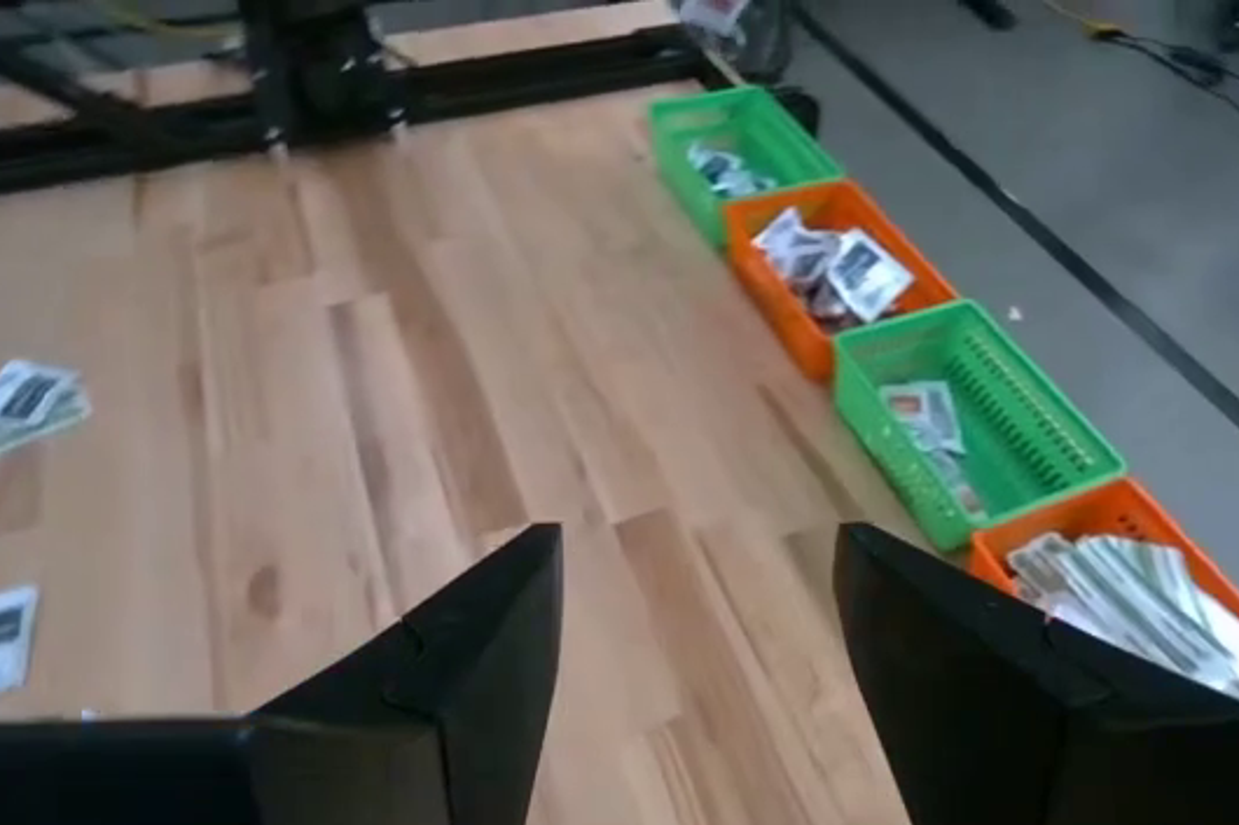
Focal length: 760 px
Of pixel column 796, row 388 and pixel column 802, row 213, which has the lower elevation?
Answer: Pixel column 796, row 388 is lower.
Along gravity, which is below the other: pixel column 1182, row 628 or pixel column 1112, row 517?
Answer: It's pixel column 1112, row 517.
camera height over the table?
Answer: It's 39.7 cm up.
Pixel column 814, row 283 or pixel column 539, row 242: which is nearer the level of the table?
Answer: Pixel column 539, row 242 is lower.
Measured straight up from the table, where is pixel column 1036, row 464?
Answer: Its height is 1.8 cm.
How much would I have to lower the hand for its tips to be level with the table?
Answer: The drop is 30.1 cm.
